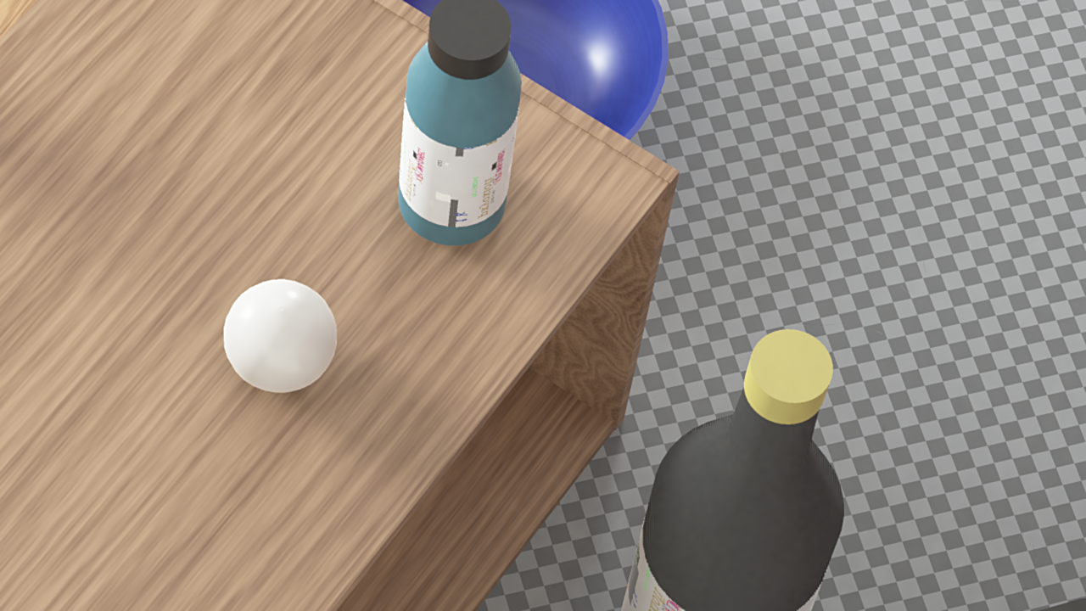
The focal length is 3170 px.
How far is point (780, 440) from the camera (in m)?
1.16
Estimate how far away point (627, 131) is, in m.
1.50
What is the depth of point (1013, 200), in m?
1.54
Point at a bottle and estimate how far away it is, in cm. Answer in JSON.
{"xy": [460, 124], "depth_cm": 117.3}
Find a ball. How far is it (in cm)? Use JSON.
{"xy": [280, 336], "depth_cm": 117.8}
